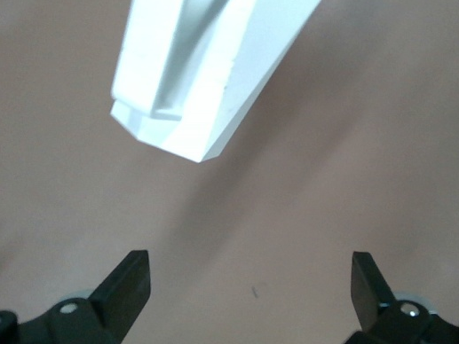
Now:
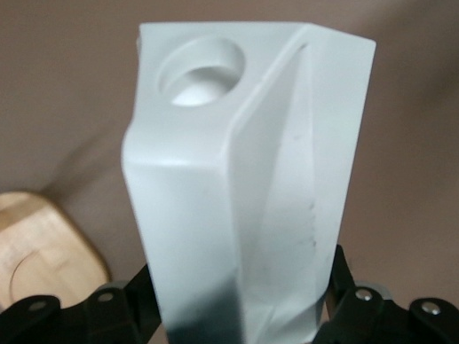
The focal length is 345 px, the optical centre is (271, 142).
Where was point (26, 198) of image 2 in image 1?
out of view
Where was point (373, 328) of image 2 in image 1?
on the gripper
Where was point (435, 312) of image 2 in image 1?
on the gripper
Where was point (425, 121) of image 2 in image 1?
[290, 143]
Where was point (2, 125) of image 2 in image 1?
out of view
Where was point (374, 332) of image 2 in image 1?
on the gripper
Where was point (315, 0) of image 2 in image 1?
hidden
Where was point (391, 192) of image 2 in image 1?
[276, 215]
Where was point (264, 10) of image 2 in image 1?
hidden
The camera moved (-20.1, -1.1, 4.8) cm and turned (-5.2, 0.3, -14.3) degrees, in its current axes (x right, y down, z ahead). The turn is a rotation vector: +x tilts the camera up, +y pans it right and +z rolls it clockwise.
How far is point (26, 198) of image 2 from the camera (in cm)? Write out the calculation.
In image 1: out of view, so can't triangulate
Depth by eye: about 46.8 cm
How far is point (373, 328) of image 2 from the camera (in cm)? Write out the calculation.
In image 1: it moves with the camera, so can't triangulate
Depth by eye: about 9.7 cm
